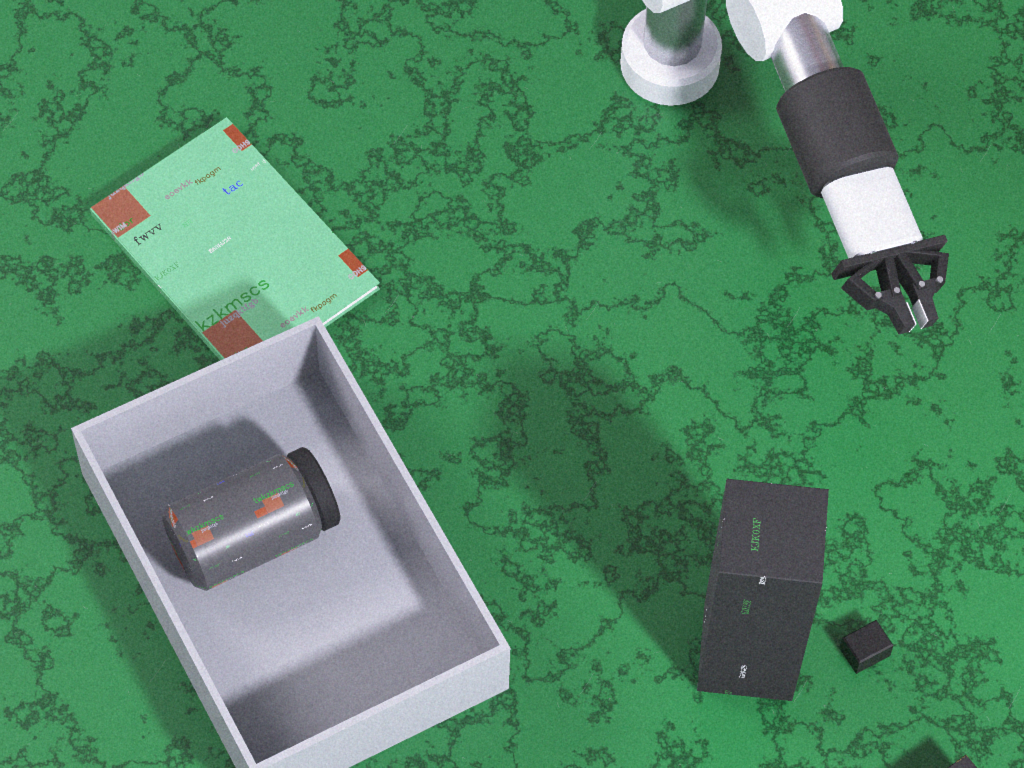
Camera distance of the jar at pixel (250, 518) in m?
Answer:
2.19 meters
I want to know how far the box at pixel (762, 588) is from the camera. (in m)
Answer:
2.04 meters
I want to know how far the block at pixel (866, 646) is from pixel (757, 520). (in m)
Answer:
0.21 meters
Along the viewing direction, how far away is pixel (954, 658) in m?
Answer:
2.23 meters
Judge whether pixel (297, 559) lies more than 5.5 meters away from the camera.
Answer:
nope
